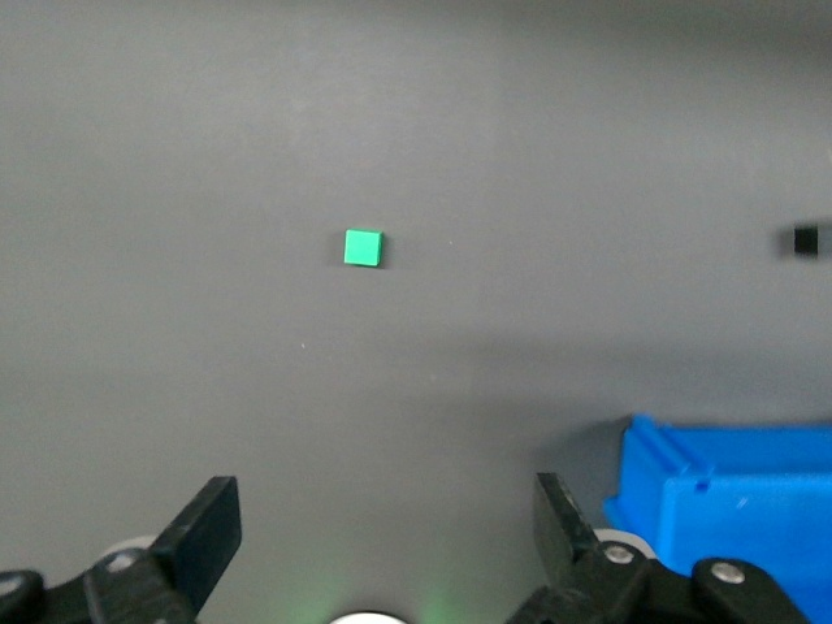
If you want to line up with the small green cube, is it a left or a right move? Answer in a sentence.
The side of the gripper that the small green cube is on is the left.

Measured only along the gripper's pointing direction, how far away from the fingertips is the small green cube? Answer in a sentence.
Only counting the approach direction, the small green cube is forward of the fingertip plane by 39.8 cm.

To center the gripper's aim on the small green cube, which vertical direction in the camera picture? Answer in a sentence.
Judging by the wrist camera, the tool tip reaches alignment with the small green cube by moving up.

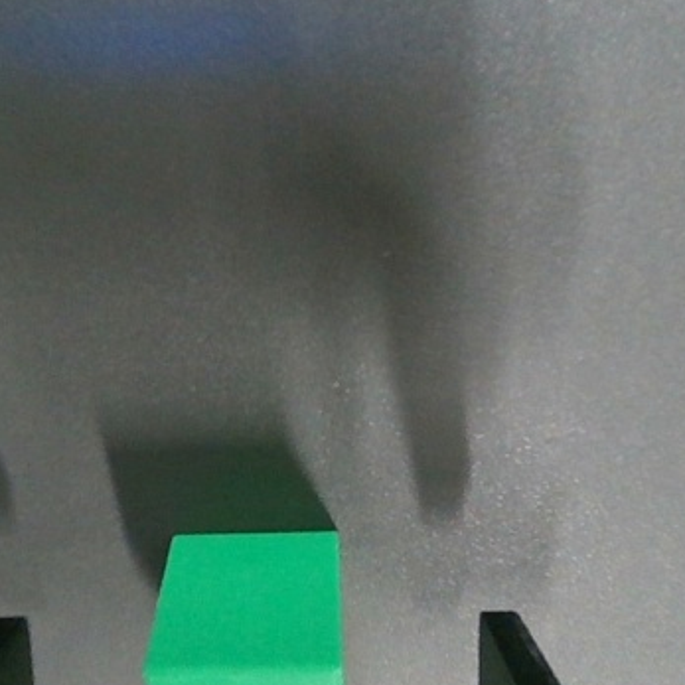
To center the gripper's aim on the green cube, which vertical direction in the camera picture? Answer in a sentence.
Judging by the wrist camera, the tool tip reaches alignment with the green cube by moving up.

